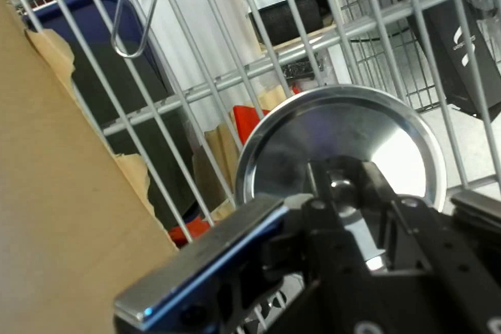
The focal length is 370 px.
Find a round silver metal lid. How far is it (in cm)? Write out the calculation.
Location: (342, 120)
Opposite edges: (246, 143), (440, 149)
Size in pixels = √((440 − 246)² + (149 − 143)²) = 194 px
Actual size ≈ 9.6 cm
Distance = focal length × actual size ÷ size in pixels = 370 × 9.6 ÷ 194 = 18.3 cm
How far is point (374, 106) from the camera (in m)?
0.19
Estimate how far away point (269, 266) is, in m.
0.12
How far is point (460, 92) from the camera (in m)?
0.71
